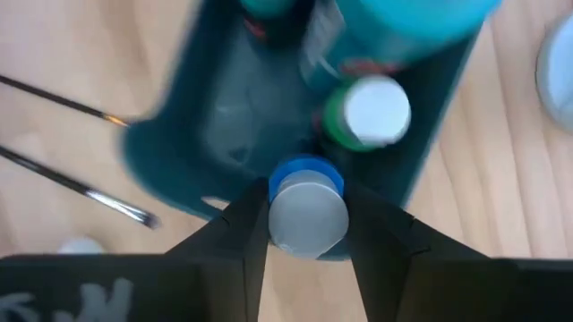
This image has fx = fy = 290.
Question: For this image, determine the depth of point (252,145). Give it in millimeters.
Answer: I'd say 213 millimetres.

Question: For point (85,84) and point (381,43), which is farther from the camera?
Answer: Point (85,84) is more distant.

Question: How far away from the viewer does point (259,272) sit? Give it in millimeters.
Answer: 79 millimetres.

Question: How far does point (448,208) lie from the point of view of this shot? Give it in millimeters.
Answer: It's roughly 224 millimetres from the lens.

